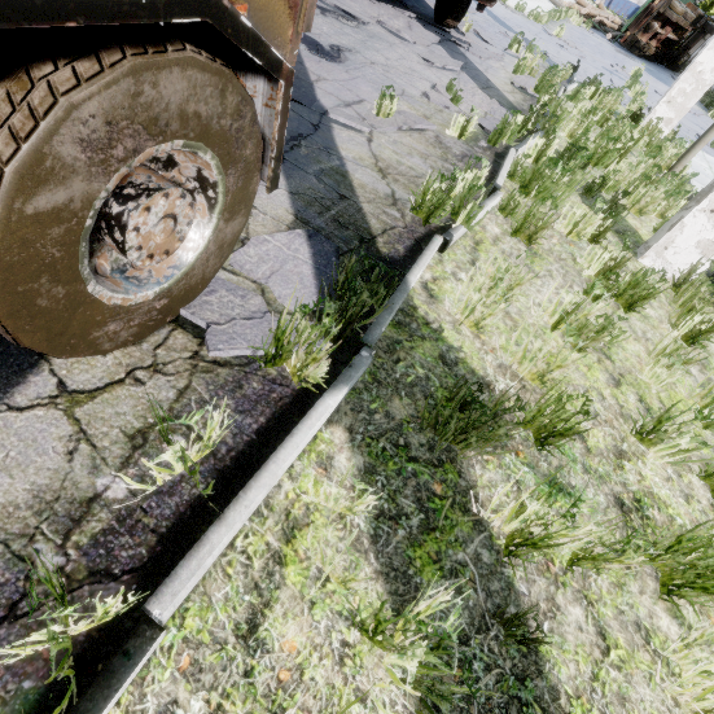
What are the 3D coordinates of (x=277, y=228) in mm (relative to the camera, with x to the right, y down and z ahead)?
(-563, -913, 2883)

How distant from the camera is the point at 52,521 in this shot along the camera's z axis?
58.2 inches

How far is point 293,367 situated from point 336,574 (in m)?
0.97

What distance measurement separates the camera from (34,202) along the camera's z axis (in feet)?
3.56

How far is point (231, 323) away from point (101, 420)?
749 millimetres

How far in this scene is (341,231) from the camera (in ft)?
10.3

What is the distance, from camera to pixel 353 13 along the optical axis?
7.20 metres

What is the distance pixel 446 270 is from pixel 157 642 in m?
2.88

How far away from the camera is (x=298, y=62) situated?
195 inches

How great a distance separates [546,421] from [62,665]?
8.33 feet

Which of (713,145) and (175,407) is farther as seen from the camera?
(713,145)

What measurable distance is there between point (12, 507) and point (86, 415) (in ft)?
1.29

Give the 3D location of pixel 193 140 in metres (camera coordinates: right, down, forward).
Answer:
(-0.59, -0.79, 1.45)

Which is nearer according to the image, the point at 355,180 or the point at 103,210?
the point at 103,210

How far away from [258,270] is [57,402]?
1.27 m

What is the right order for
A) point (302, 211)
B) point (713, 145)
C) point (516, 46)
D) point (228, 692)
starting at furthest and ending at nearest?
1. point (713, 145)
2. point (516, 46)
3. point (302, 211)
4. point (228, 692)

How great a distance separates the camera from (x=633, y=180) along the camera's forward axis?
632cm

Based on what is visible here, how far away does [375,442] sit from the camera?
2136mm

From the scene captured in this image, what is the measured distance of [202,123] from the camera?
144 cm

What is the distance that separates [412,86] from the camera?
19.5ft

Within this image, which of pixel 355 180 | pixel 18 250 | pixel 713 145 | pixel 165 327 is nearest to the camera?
pixel 18 250

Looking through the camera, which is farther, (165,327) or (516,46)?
(516,46)

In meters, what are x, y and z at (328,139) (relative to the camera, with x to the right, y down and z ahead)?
(-0.29, -2.16, 3.98)
